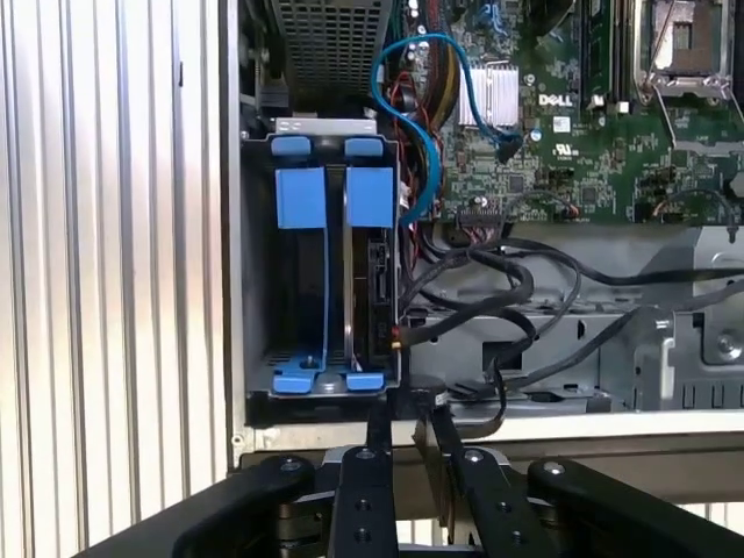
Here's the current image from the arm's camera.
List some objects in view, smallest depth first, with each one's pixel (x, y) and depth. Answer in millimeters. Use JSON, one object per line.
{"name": "open metal computer case", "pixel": [369, 142], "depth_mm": 198}
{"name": "black cable", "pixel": [487, 428], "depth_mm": 200}
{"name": "silver heat sink", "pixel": [331, 45], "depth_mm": 237}
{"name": "black cable", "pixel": [522, 322], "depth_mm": 268}
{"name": "black cable", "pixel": [520, 347], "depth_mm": 269}
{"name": "silver heat sink", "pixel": [496, 88], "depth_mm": 336}
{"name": "black cable", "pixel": [429, 251], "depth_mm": 345}
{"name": "black cable", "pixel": [527, 195], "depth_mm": 348}
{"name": "green motherboard", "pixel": [615, 167], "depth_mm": 354}

